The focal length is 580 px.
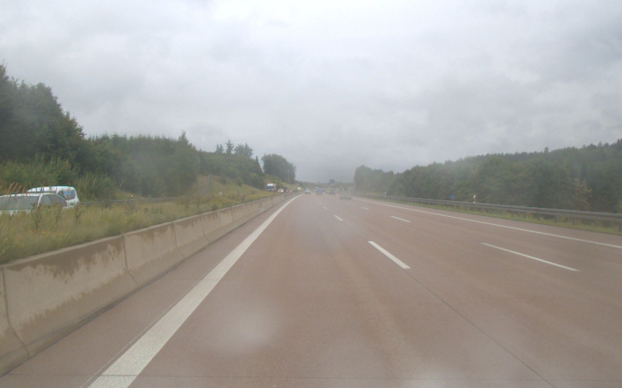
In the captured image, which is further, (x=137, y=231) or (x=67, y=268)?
(x=137, y=231)

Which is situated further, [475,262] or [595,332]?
[475,262]

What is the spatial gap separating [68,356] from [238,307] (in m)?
2.58

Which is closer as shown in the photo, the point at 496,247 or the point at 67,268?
the point at 67,268

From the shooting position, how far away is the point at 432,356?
534 centimetres

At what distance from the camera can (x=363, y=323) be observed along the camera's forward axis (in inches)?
267

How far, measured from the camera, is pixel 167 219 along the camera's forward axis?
1208cm

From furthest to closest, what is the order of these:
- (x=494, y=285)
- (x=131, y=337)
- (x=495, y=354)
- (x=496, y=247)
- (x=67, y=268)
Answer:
(x=496, y=247) → (x=494, y=285) → (x=67, y=268) → (x=131, y=337) → (x=495, y=354)

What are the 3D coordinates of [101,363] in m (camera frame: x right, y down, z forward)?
(-1.82, 1.40, 5.02)

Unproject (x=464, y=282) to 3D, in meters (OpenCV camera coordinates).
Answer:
(2.62, 1.44, 9.86)

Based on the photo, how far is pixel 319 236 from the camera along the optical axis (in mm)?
19019

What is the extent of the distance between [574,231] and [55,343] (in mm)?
22089

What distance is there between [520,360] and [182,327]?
353 centimetres

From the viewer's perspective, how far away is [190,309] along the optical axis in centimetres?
731

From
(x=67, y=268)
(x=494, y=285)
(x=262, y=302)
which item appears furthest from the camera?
(x=494, y=285)

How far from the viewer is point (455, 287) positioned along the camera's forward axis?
9.22 m

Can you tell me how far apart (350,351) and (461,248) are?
10.8 m

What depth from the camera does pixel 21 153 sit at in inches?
2922

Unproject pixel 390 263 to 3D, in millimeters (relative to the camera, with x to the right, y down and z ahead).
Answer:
(1682, 1401, 12150)

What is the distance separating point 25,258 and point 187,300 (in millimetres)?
2593

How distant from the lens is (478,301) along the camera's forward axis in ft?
26.6

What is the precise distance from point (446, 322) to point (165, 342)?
3280 mm

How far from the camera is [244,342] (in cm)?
576
